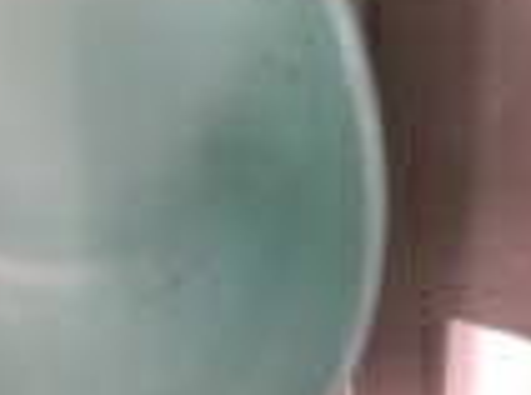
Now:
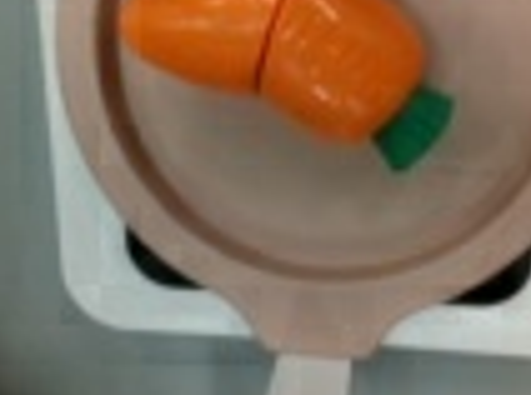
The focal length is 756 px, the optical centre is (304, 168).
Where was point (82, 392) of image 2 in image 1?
out of view
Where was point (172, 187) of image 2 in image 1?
out of view
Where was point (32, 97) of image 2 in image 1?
out of view
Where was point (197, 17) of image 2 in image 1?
out of view
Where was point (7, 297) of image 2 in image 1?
out of view
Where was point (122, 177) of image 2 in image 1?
out of view
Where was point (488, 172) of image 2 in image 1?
out of view
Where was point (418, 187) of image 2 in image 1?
out of view
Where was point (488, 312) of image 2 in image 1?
out of view
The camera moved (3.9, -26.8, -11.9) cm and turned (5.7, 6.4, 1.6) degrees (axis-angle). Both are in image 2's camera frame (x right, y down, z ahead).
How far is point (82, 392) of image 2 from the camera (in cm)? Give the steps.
Match in image 1: out of view, so can't triangulate
Depth ~ 27.1 cm
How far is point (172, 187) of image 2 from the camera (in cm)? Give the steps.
Match in image 1: out of view, so can't triangulate
Depth ~ 20.1 cm
